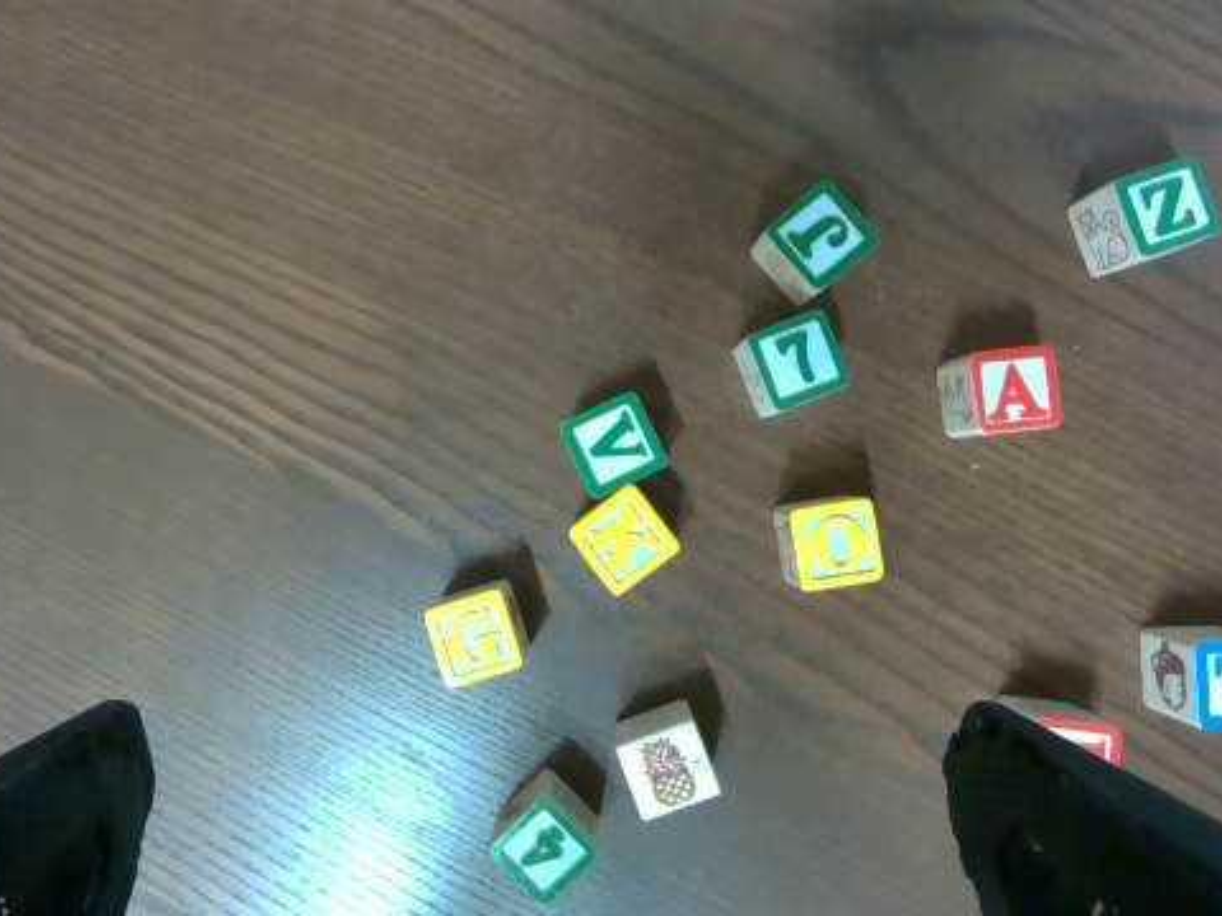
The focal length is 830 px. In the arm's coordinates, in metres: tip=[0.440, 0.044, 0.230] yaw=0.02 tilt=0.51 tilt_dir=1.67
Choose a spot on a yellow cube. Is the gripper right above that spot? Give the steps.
Yellow cube: pixel (627, 545)
Spot straight below the gripper: (561, 573)
Error right in the image ≈ 0.024 m
Error up in the image ≈ 0.014 m
Image right, in the arm's axes = (cos(yaw), sin(yaw)) = (cos(0.02), sin(0.02)) = (1.000, 0.020)
Image up, in the arm's axes = (-sin(yaw), cos(yaw)) = (-0.020, 1.000)
Move = error right × image right + error up × image up = 0.024 × (1.000, 0.020) + 0.014 × (-0.020, 1.000) = (0.024, 0.014) m
Target = tip + move = (0.440, 0.044) + (0.024, 0.014) = (0.464, 0.058) m
Length of the move = √(0.024² + 0.014²) = 0.028 m
Lined up (within 0.02 m)? 0.028 ≥ 0.02, so no
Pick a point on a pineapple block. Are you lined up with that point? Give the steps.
Pineapple block: pixel (663, 751)
Spot straight below the gripper: (561, 573)
Error right in the image ≈ 0.038 m
Error up in the image ≈ -0.061 m
Image right, in the arm's axes = (cos(yaw), sin(yaw)) = (cos(0.02), sin(0.02)) = (1.000, 0.020)
Image up, in the arm's axes = (-sin(yaw), cos(yaw)) = (-0.020, 1.000)
Move = error right × image right + error up × image up = 0.038 × (1.000, 0.020) + (-0.061) × (-0.020, 1.000) = (0.039, -0.060) m
Target = tip + move = (0.440, 0.044) + (0.039, -0.060) = (0.479, -0.016) m
Length of the move = √(0.039² + (-0.060)²) = 0.072 m
Lined up (within 0.02 m)? 0.072 ≥ 0.02, so no
